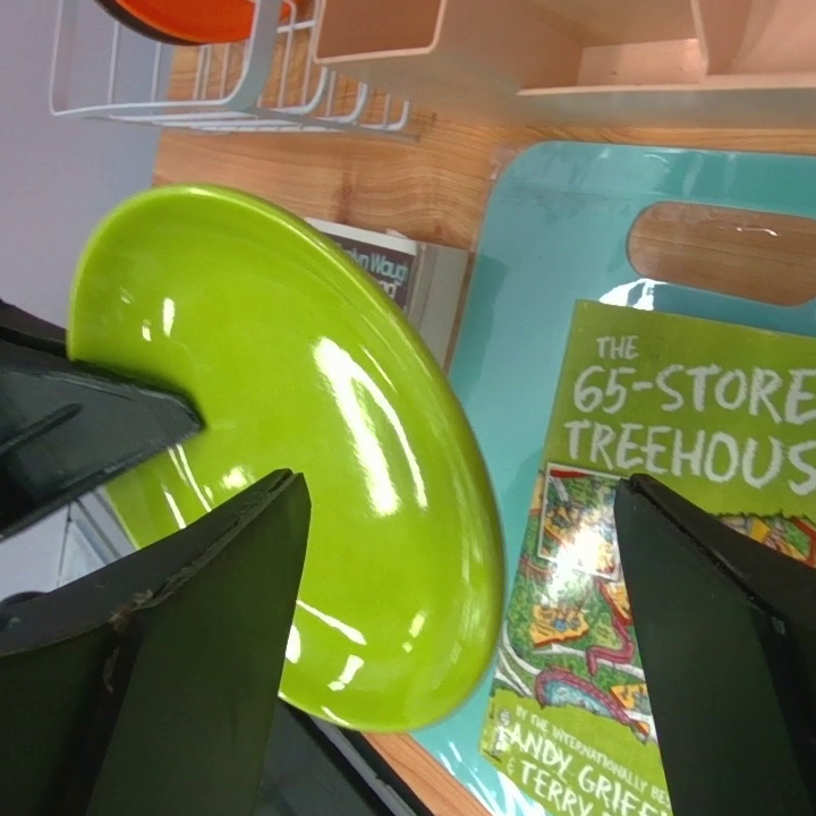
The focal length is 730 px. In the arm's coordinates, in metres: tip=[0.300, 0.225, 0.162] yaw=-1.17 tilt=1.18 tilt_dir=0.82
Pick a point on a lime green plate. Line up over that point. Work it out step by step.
Lime green plate: pixel (229, 309)
Going straight down, the gripper lands at: (461, 489)
Error right in the image ~ -0.061 m
Error up in the image ~ 0.045 m
Image right, in the arm's axes = (cos(yaw), sin(yaw)) = (cos(-1.17), sin(-1.17)) = (0.390, -0.921)
Image up, in the arm's axes = (-sin(yaw), cos(yaw)) = (0.921, 0.390)
Move = error right * image right + error up * image up = -0.061 * (0.390, -0.921) + 0.045 * (0.921, 0.390) = (0.018, 0.074) m
Target = tip + move = (0.300, 0.225) + (0.018, 0.074) = (0.318, 0.299) m
Length of the move = sqrt(0.018**2 + 0.074**2) = 0.076 m
Already lined up (within 0.02 m)? 0.076 >= 0.02, so no
